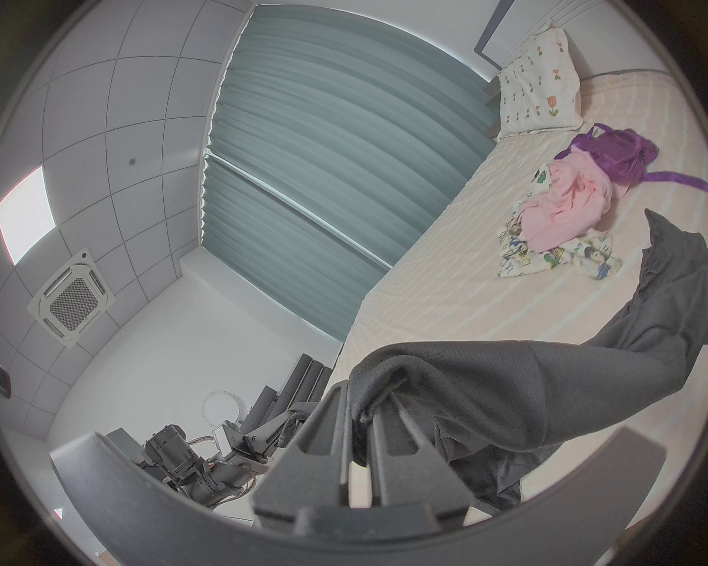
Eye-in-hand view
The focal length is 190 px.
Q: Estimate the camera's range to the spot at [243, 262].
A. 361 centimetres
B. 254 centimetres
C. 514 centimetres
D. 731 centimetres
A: B
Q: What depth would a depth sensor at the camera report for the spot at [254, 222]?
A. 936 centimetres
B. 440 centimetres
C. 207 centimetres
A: C
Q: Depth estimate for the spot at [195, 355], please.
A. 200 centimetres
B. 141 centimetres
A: A
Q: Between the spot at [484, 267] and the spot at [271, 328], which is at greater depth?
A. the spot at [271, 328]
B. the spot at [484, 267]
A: A
